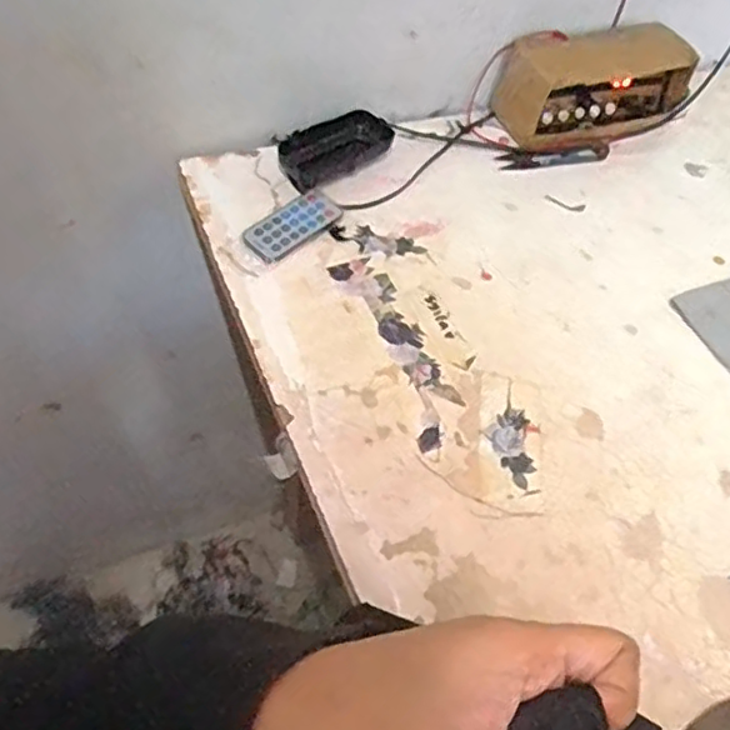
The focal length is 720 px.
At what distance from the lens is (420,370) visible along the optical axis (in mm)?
534

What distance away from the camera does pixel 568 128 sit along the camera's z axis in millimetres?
697

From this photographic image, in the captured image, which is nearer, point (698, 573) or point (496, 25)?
point (698, 573)

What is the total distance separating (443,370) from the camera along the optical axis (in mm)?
537

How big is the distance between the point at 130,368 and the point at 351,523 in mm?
481

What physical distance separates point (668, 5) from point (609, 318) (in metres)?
0.36

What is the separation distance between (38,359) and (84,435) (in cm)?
16.0

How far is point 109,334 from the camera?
0.79 metres

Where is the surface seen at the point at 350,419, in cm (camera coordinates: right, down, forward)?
(-1.0, 3.8, 50.8)

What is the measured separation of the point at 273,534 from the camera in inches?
49.06

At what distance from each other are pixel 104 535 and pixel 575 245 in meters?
0.82

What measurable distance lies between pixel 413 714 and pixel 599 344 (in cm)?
40.4

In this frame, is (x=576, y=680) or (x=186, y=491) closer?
(x=576, y=680)

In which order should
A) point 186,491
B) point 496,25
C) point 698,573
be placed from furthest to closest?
point 186,491
point 496,25
point 698,573

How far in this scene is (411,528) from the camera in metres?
0.46

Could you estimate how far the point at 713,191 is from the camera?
68.0 centimetres

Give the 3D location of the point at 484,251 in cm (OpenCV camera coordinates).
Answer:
(10.1, -9.5, 61.0)

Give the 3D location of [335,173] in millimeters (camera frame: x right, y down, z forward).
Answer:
(-26, -170, 640)

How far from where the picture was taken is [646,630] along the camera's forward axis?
43.6 centimetres

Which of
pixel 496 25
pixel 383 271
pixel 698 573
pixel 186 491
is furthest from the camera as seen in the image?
pixel 186 491

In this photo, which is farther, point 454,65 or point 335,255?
point 454,65

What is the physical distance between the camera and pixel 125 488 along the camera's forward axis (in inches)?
39.98

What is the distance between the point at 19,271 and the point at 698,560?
0.61m
